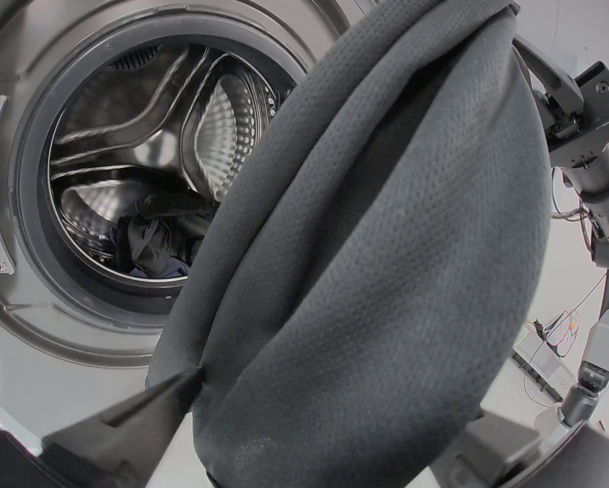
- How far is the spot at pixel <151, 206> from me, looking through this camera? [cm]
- 29.5cm
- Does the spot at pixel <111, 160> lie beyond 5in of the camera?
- Yes
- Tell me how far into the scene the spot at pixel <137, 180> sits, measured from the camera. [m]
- 0.331m
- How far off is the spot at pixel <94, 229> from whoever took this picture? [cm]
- 30.5cm
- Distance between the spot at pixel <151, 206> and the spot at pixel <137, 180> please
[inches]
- 4.0in
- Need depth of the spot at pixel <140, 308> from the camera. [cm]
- 19.0cm
